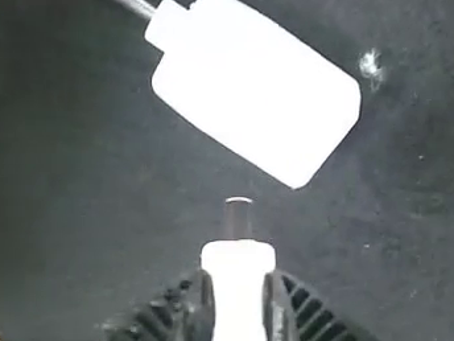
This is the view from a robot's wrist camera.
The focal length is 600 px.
**Along its longest axis, how long is the white plug at (x=235, y=74)?
(a) 0.057 m
(b) 0.109 m**
a

**Test: the white plug at (x=235, y=74) width greater than 0.07 m?
(a) Yes
(b) No**
b

